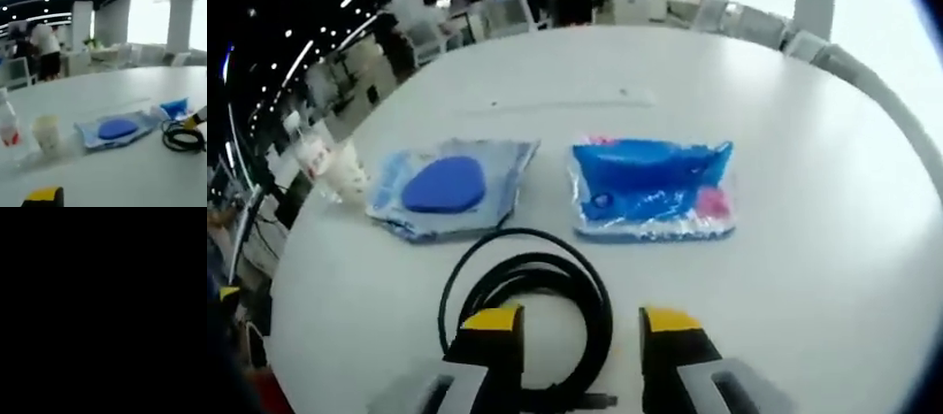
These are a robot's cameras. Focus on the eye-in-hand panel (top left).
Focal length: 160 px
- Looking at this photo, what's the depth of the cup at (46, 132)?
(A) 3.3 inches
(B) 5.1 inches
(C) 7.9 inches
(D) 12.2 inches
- D
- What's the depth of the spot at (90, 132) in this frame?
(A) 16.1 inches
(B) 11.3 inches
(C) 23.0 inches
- A
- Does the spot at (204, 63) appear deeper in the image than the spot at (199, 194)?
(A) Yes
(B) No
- A
